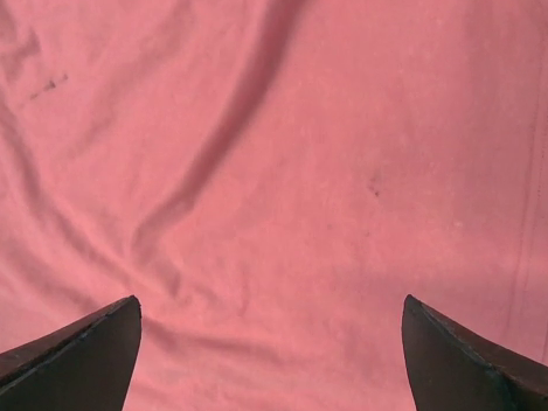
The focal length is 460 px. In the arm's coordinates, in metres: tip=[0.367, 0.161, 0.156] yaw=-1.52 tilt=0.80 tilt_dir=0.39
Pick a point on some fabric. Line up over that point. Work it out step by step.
Fabric: pixel (266, 155)
Where the gripper would land: (355, 254)
Gap right in the picture ≈ -0.057 m
Gap up in the picture ≈ 0.061 m
Picture right, in the arm's axes = (cos(yaw), sin(yaw)) = (cos(-1.52), sin(-1.52)) = (0.051, -0.999)
Picture up, in the arm's axes = (-sin(yaw), cos(yaw)) = (0.999, 0.051)
Move = gap right × picture right + gap up × picture up = -0.057 × (0.051, -0.999) + 0.061 × (0.999, 0.051) = (0.058, 0.060) m
Target = tip + move = (0.367, 0.161) + (0.058, 0.060) = (0.425, 0.221) m
Length of the move = √(0.058² + 0.060²) = 0.083 m
Lined up already (within 0.02 m)? 0.083 ≥ 0.02, so no
